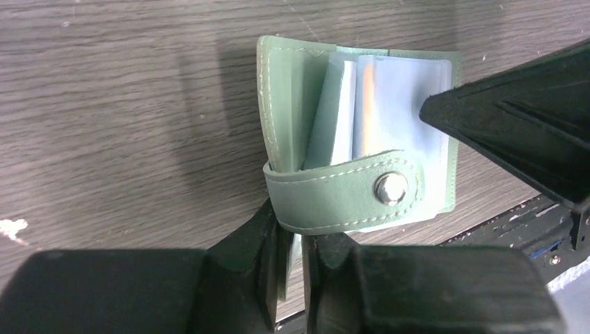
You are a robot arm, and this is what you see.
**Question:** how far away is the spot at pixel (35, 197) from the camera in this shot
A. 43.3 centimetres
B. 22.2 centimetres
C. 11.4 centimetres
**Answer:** C

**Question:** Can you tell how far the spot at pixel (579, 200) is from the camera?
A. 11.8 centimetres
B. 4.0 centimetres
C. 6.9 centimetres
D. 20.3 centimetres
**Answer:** A

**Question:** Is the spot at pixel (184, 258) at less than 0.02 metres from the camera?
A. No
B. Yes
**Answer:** A

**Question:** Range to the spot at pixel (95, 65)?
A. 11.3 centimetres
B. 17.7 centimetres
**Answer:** A

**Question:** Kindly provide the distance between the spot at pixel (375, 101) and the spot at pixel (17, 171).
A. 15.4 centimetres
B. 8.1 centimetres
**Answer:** A

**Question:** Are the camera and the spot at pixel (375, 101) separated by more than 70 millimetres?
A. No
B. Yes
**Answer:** B

